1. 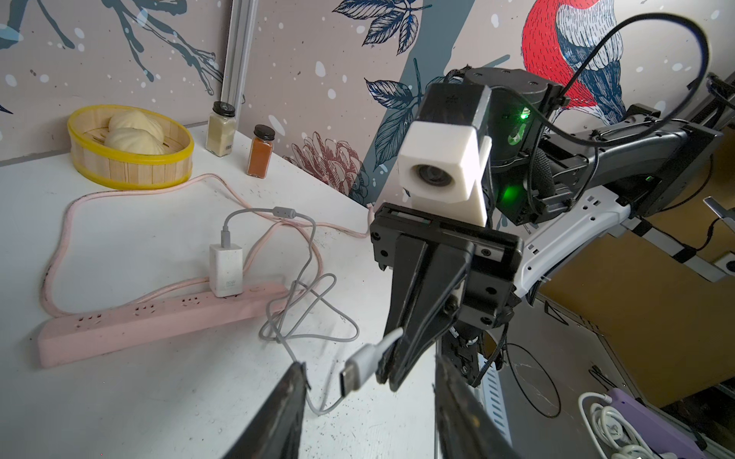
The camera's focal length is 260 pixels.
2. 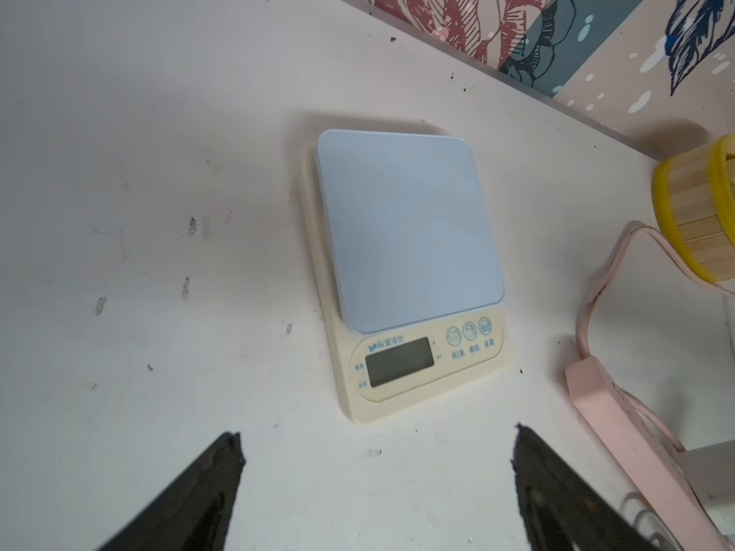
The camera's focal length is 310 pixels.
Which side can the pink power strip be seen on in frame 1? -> Left.
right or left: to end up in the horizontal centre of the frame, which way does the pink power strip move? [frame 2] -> Left.
